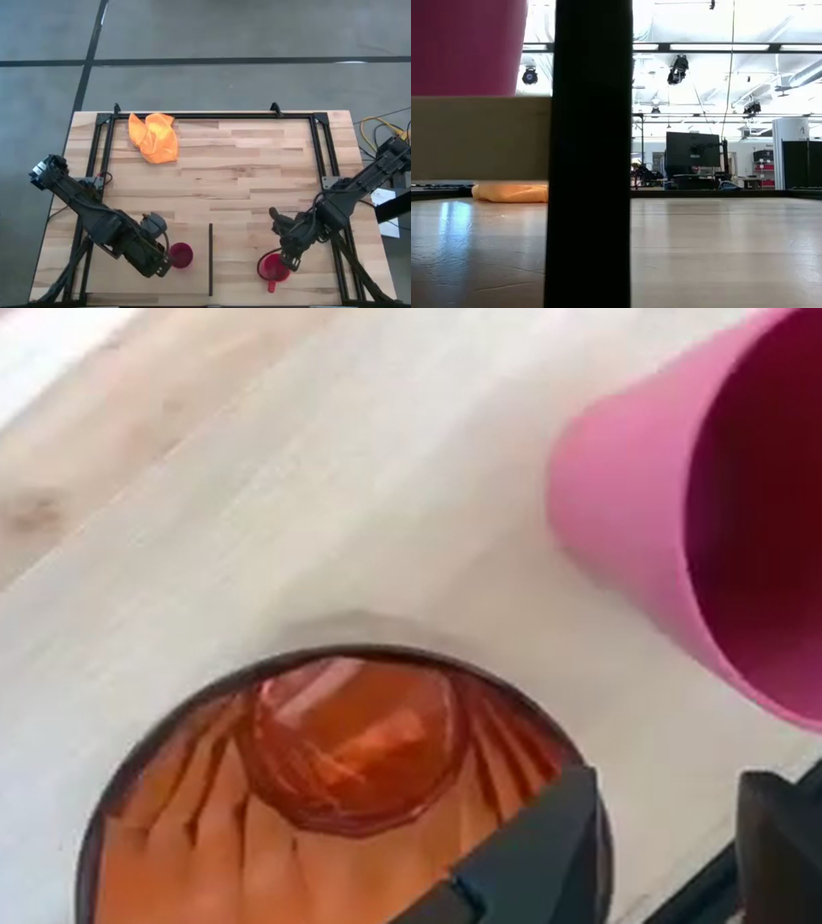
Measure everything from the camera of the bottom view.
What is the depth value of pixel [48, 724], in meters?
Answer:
It's roughly 0.271 m from the lens.
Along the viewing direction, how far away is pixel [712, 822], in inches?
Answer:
11.7 in from the camera.
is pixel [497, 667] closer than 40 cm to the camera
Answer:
yes
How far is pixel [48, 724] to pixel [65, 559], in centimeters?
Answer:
It's about 4.8 cm.
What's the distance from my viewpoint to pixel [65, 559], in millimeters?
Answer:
That's 262 mm.
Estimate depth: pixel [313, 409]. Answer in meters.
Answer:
I'd estimate 0.257 m.
